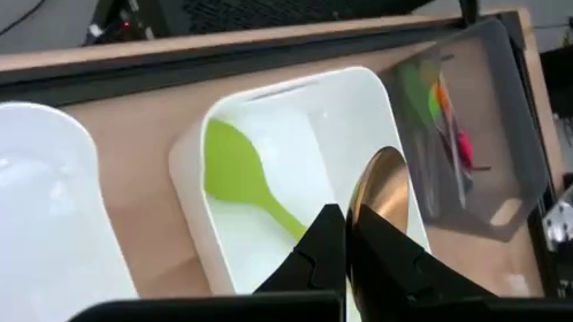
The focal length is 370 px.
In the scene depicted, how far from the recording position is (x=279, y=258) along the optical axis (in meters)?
0.278

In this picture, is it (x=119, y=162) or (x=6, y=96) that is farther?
(x=119, y=162)

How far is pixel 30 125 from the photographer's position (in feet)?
0.467

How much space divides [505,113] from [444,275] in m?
0.414

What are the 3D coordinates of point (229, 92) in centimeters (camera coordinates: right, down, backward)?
(-4.0, -4.9, -26.9)

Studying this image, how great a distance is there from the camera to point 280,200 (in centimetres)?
28.3

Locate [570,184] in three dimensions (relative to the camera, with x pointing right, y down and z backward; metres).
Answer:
(0.470, 0.039, -0.584)

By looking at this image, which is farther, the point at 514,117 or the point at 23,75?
the point at 514,117

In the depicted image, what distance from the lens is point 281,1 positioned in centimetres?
67.2

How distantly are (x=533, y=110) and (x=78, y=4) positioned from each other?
3.083 feet

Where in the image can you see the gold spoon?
(386, 191)

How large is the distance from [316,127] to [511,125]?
0.823 ft

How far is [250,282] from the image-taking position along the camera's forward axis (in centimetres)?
26.2

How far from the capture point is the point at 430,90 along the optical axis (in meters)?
0.382

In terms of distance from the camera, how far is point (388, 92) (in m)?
0.359

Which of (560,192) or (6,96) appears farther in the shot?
(560,192)

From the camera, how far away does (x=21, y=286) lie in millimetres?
151

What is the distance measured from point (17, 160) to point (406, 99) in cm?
32.3
